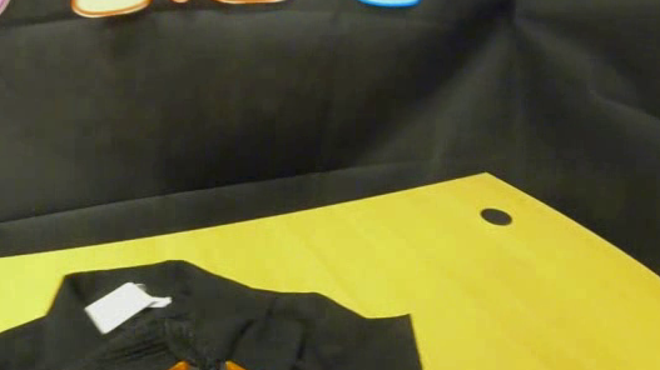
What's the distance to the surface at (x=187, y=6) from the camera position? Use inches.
19
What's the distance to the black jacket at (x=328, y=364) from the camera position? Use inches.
11
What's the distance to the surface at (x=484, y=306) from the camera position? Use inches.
15
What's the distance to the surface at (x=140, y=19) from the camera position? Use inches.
18
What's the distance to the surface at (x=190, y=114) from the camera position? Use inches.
22
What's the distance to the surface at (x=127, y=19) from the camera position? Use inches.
18
